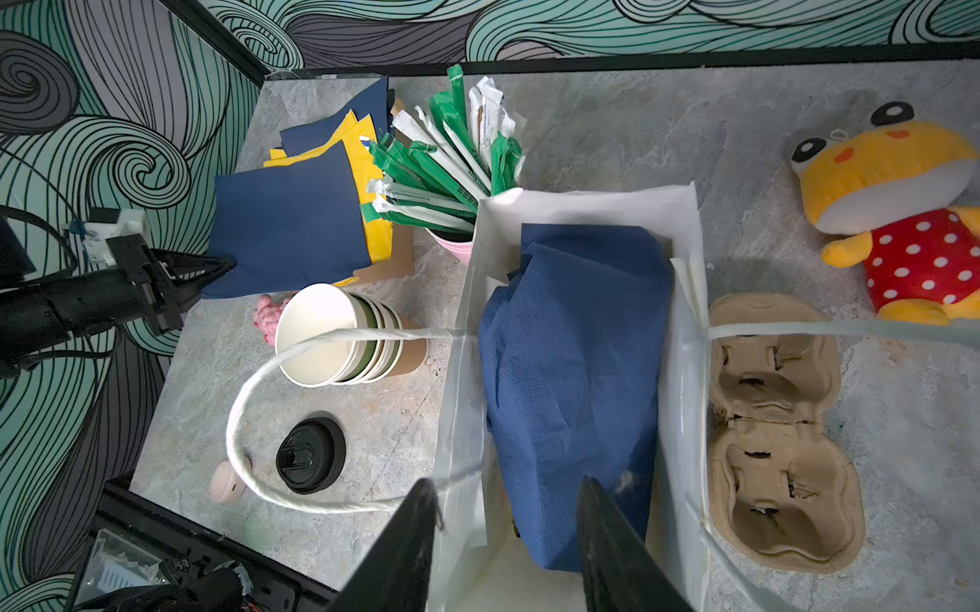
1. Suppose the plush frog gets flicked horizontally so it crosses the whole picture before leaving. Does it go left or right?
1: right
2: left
2
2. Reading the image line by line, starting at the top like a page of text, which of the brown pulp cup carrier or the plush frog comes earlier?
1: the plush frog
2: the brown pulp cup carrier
1
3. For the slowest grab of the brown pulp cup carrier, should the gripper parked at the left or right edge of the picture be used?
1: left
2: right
1
